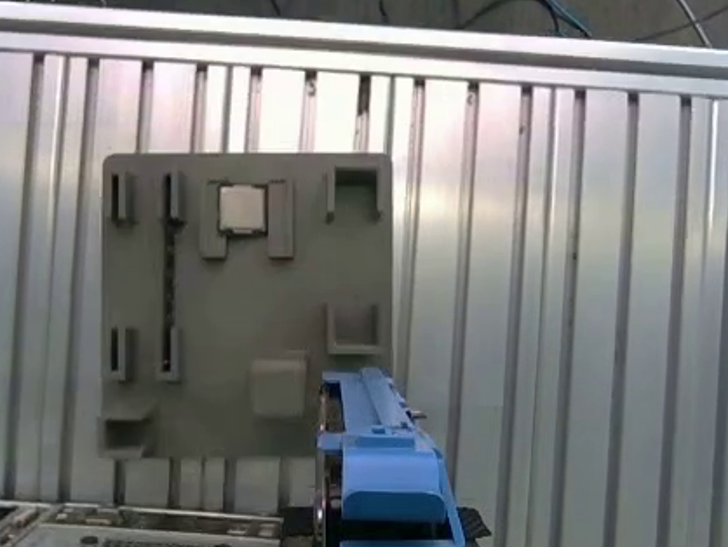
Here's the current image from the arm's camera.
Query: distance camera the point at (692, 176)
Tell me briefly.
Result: About 0.524m from the camera.
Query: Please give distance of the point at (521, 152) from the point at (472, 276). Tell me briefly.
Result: 0.100m or so.
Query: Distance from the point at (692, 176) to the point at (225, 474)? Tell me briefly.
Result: Approximately 0.409m.
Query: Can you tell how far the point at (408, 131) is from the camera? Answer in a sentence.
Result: I'd say 0.511m.
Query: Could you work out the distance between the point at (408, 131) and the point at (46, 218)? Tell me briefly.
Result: roughly 0.272m
